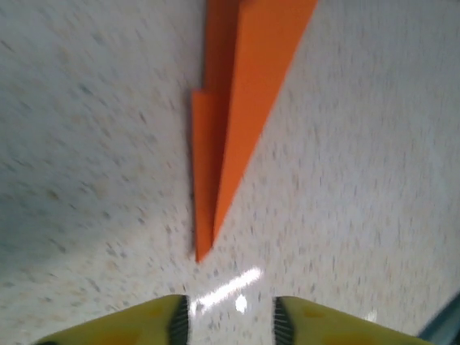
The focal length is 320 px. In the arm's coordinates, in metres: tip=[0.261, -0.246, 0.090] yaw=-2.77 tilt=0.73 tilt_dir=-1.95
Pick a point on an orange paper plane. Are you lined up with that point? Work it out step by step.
Orange paper plane: pixel (253, 36)
Going straight down, the gripper lands at: (149, 266)
Error right in the picture ≈ 0.055 m
Error up in the picture ≈ 0.131 m
Picture right, in the arm's axes = (cos(yaw), sin(yaw)) = (cos(-2.77), sin(-2.77)) = (-0.932, -0.363)
Picture up, in the arm's axes = (-sin(yaw), cos(yaw)) = (0.363, -0.932)
Move = error right × picture right + error up × picture up = 0.055 × (-0.932, -0.363) + 0.131 × (0.363, -0.932) = (-0.004, -0.142) m
Target = tip + move = (0.261, -0.246) + (-0.004, -0.142) = (0.257, -0.388) m
Length of the move = √((-0.004)² + (-0.142)²) = 0.142 m
Lined up (within 0.02 m)? 0.142 ≥ 0.02, so no
